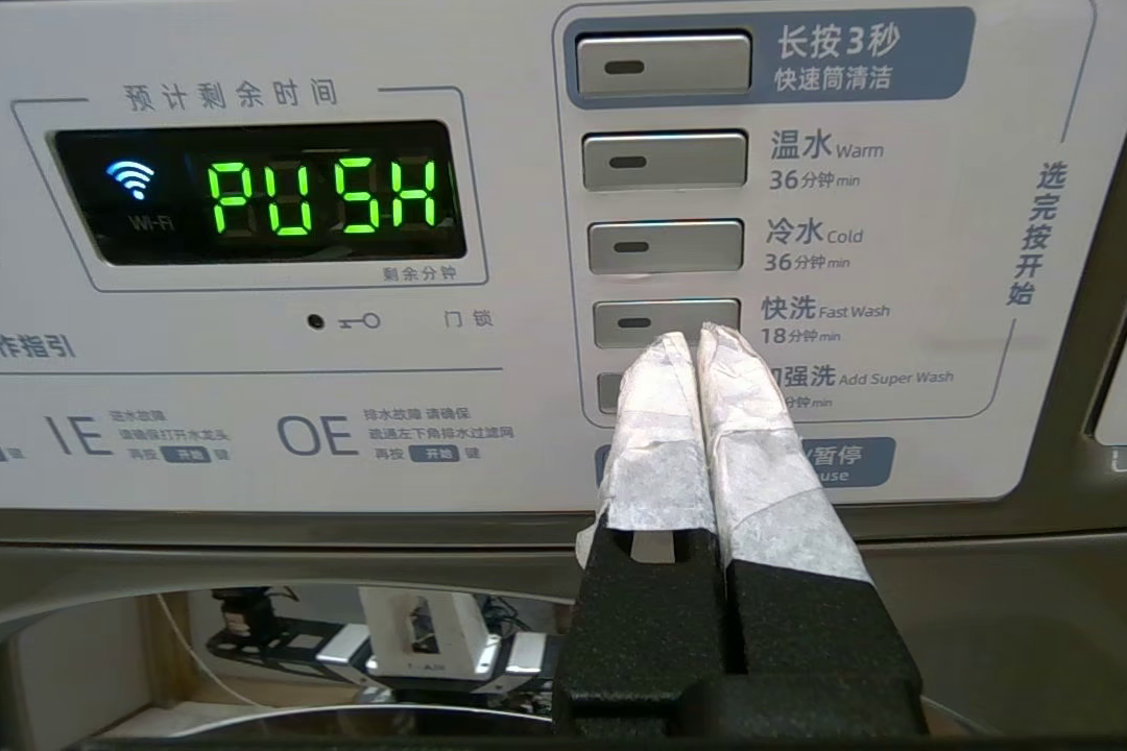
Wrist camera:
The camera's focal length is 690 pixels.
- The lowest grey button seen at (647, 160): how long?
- About 3.0 cm.
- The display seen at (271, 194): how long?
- About 7.4 cm.
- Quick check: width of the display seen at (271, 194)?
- About 2.6 cm.
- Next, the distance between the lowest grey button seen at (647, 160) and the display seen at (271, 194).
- About 7.2 cm.
